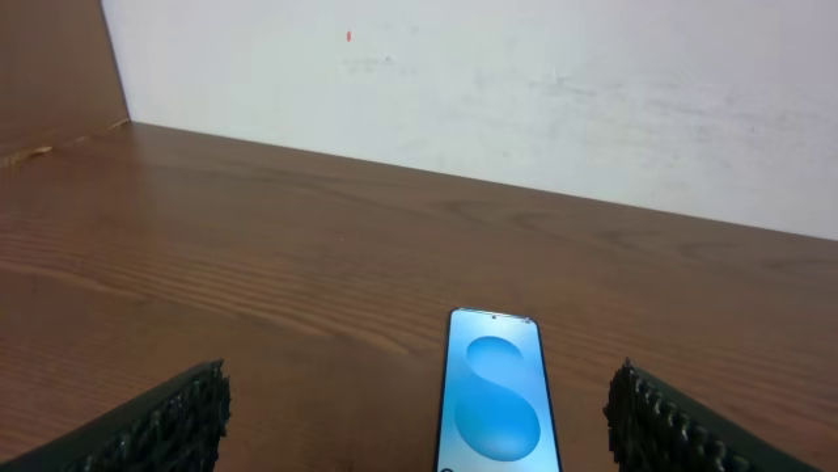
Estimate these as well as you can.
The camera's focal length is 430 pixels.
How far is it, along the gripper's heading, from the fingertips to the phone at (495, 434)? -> 11.2 cm
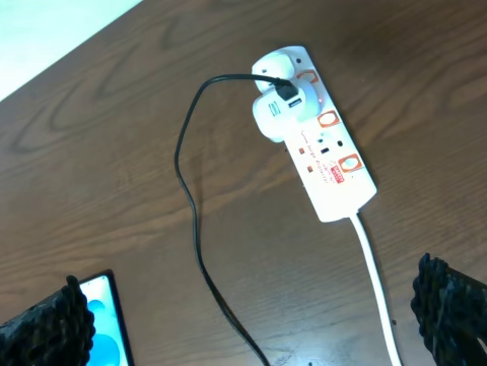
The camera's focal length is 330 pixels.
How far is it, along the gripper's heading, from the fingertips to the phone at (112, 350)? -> 23.2 cm
